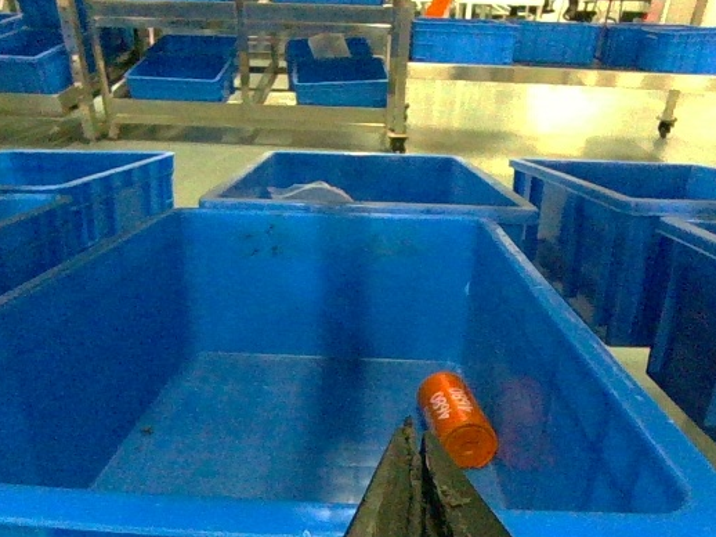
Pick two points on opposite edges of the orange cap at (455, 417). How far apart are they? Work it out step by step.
Physical size ≈ 8.7 cm
Edge pixels: (430, 376), (483, 464)
Apparent size = sqrt((483 - 430)^2 + (464 - 376)^2) = 103 px
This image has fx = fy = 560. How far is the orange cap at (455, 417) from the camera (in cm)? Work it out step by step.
Distance from the camera = focal length * physical size / apparent size = 560 * 8.7 / 103 = 47.3 cm
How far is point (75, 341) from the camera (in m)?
0.368
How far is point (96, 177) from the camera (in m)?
0.714
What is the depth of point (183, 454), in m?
0.444
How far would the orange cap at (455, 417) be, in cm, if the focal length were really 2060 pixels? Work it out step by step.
Distance from the camera = focal length * physical size / apparent size = 2060 * 8.7 / 103 = 174.0 cm
